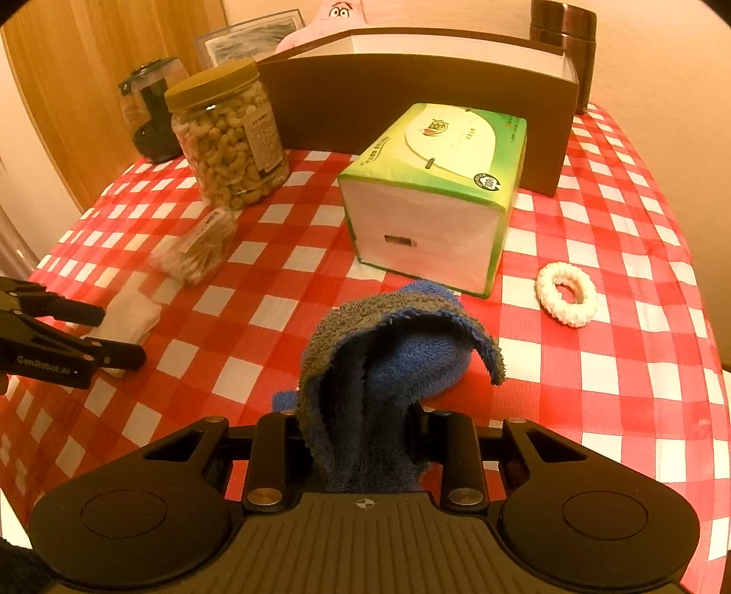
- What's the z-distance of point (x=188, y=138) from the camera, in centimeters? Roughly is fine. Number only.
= 26
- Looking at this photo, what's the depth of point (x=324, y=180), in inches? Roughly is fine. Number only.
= 13
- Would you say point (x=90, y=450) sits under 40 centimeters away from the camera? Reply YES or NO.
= YES
